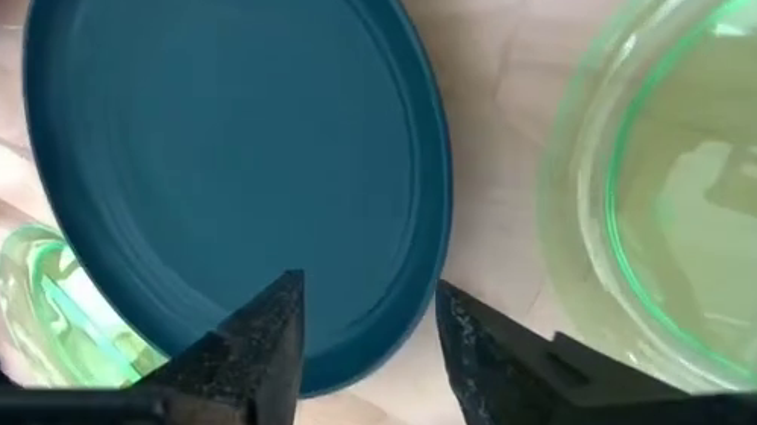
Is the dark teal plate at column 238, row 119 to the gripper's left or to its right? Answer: left
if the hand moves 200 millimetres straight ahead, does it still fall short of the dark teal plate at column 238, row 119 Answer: no
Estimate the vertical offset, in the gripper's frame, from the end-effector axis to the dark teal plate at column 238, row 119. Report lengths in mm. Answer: up by 19 millimetres
